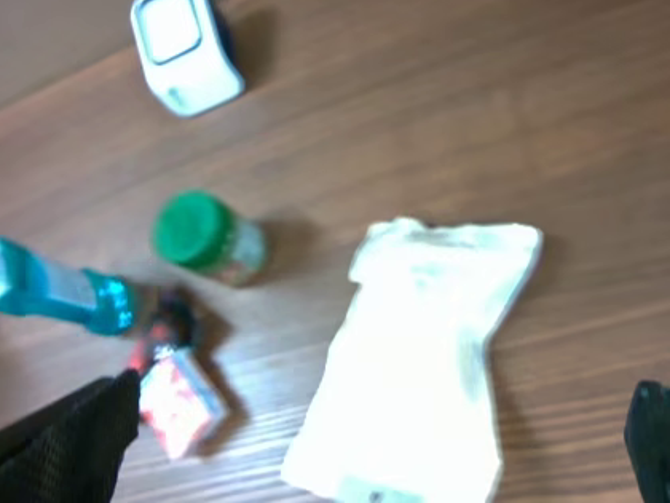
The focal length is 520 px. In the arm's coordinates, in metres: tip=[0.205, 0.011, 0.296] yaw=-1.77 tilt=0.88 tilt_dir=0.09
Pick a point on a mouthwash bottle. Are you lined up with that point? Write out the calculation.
Mouthwash bottle: at (29, 286)
Where the gripper would land if lowered vertically: (520, 426)
Error right in the picture ≈ -0.375 m
Error up in the picture ≈ 0.104 m
Picture right, in the arm's axes = (cos(yaw), sin(yaw)) = (cos(-1.77), sin(-1.77)) = (-0.198, -0.980)
Picture up, in the arm's axes = (-sin(yaw), cos(yaw)) = (0.980, -0.198)
Move = error right · picture right + error up · picture up = -0.375 · (-0.198, -0.980) + 0.104 · (0.980, -0.198) = (0.176, 0.347) m
Target = tip + move = (0.205, 0.011) + (0.176, 0.347) = (0.381, 0.358) m
Length of the move = √(0.176² + 0.347²) = 0.389 m
Lined up (within 0.02 m)? 0.389 ≥ 0.02, so no
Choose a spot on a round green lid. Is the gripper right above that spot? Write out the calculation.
Round green lid: at (193, 225)
Where the gripper would land if lowered vertically: (520, 426)
Error right in the picture ≈ -0.239 m
Error up in the picture ≈ 0.151 m
Picture right, in the arm's axes = (cos(yaw), sin(yaw)) = (cos(-1.77), sin(-1.77)) = (-0.198, -0.980)
Picture up, in the arm's axes = (-sin(yaw), cos(yaw)) = (0.980, -0.198)
Move = error right · picture right + error up · picture up = -0.239 · (-0.198, -0.980) + 0.151 · (0.980, -0.198) = (0.195, 0.204) m
Target = tip + move = (0.205, 0.011) + (0.195, 0.204) = (0.400, 0.215) m
Length of the move = √(0.195² + 0.204²) = 0.282 m
Lined up (within 0.02 m)? 0.282 ≥ 0.02, so no
